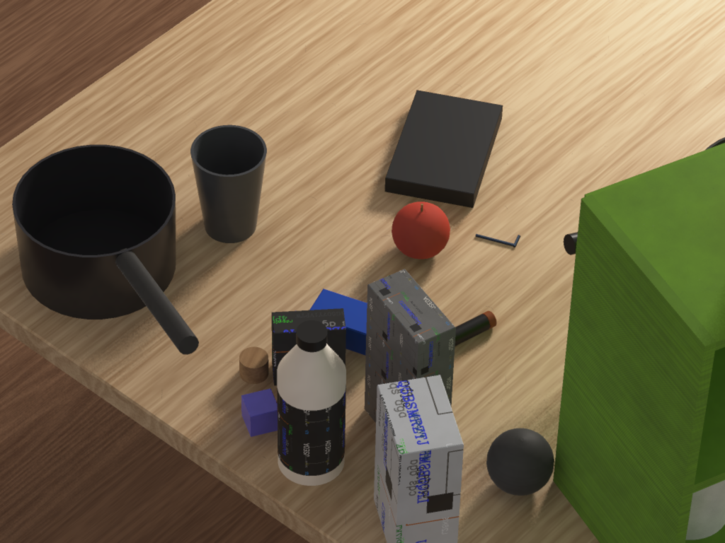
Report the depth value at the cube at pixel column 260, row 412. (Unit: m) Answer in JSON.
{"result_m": 2.81}
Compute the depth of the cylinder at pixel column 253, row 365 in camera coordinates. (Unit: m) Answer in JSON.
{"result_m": 2.86}
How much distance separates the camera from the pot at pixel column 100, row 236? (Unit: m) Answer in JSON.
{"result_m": 3.02}
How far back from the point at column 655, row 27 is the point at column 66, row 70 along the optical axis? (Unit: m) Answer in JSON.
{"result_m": 1.09}
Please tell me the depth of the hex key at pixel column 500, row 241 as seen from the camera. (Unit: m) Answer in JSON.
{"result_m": 3.02}
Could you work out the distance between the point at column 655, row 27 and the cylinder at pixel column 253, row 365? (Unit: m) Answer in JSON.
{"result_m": 0.73}
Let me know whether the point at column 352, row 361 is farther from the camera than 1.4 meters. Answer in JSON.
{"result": true}
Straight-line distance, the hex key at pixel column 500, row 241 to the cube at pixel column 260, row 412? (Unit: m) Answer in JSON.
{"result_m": 0.37}
